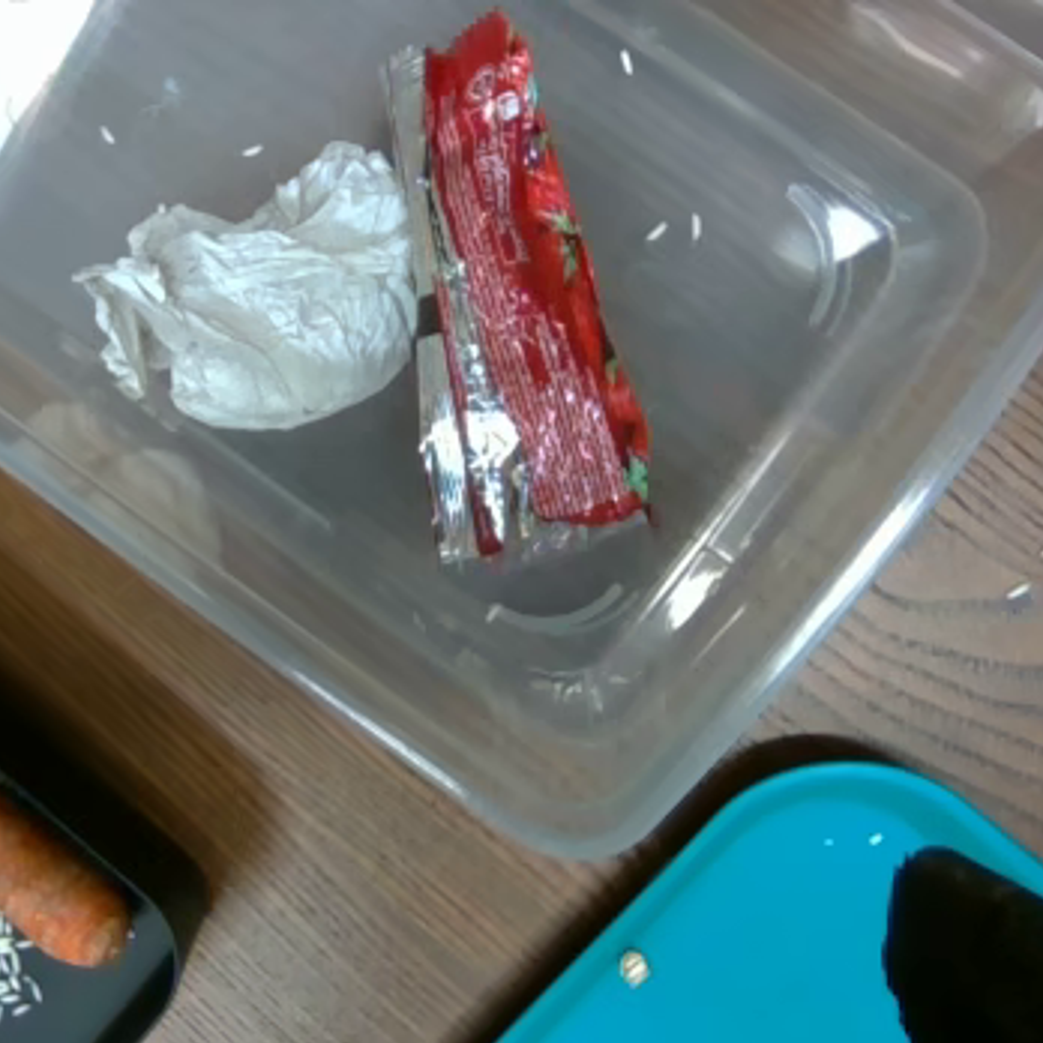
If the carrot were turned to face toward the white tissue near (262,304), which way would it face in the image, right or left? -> Right
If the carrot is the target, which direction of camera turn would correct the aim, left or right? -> Left
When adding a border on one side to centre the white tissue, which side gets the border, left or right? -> Left
